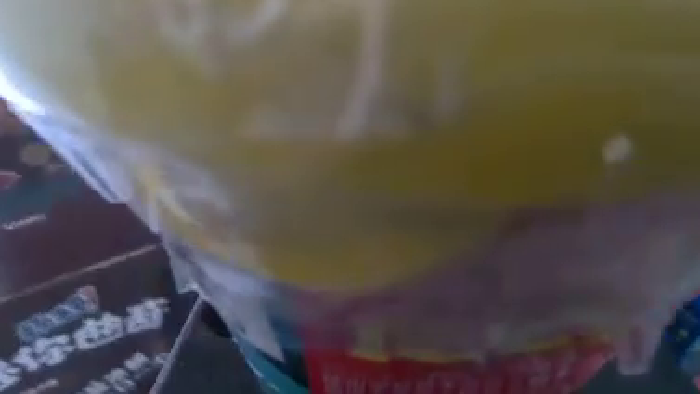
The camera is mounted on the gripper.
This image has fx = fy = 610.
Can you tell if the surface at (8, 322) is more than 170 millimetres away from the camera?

Yes

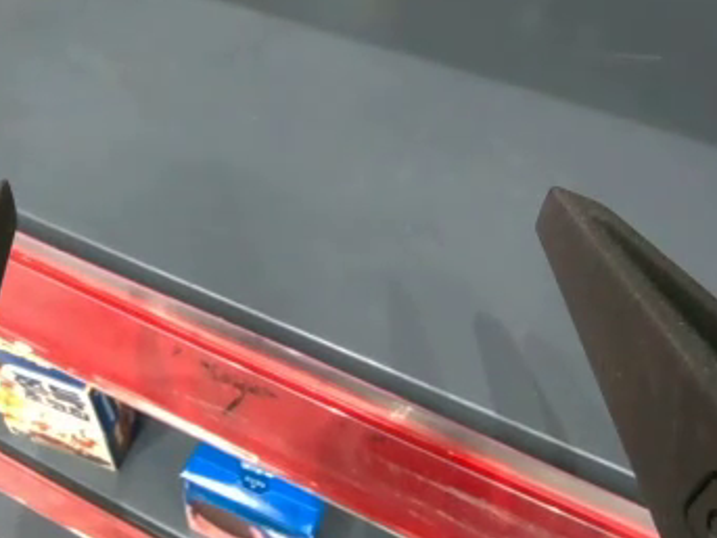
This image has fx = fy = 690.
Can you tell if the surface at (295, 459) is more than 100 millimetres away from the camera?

Yes

